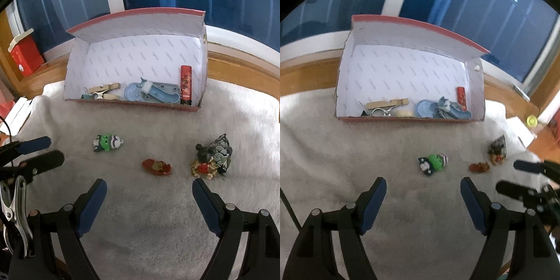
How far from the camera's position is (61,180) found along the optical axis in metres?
0.17

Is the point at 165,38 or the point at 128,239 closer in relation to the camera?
the point at 128,239

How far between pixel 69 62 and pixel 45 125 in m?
0.16

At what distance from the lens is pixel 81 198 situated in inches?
3.16

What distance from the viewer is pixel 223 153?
13.8 centimetres

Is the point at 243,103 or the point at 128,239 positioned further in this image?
the point at 243,103

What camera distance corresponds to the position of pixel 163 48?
0.21 m

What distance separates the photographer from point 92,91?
26.5cm

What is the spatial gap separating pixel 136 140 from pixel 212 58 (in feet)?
0.70

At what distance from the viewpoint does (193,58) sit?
20.0cm

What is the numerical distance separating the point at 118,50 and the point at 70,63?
0.370 feet

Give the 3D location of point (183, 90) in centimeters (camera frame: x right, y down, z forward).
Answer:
(7.3, -8.6, 20.7)

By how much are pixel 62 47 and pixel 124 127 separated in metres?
0.49

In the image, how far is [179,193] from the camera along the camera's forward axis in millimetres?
138

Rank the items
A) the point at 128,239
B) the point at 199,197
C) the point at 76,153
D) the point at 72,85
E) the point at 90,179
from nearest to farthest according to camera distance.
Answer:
the point at 199,197, the point at 128,239, the point at 90,179, the point at 76,153, the point at 72,85

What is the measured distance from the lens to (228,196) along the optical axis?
12.2 cm

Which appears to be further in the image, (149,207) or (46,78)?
(46,78)

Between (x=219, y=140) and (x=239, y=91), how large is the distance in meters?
0.17

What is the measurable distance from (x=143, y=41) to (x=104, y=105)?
0.523 ft

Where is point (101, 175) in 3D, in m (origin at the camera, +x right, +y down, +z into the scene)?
(-0.051, 0.046, 0.167)

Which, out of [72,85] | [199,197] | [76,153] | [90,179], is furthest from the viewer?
[72,85]

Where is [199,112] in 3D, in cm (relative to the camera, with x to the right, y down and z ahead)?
(10.0, -4.8, 20.7)

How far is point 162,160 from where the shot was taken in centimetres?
17.7
